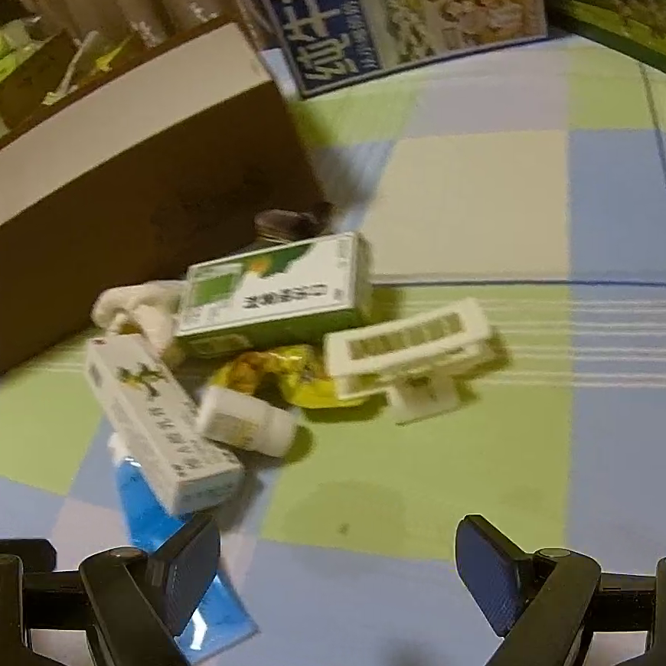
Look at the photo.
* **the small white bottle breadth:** 2.8 cm
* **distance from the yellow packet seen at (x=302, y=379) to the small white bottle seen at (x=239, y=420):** 5.0 cm
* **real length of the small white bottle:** 5.1 cm
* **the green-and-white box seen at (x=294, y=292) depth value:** 32.3 cm
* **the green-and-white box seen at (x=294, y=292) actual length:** 11.9 cm
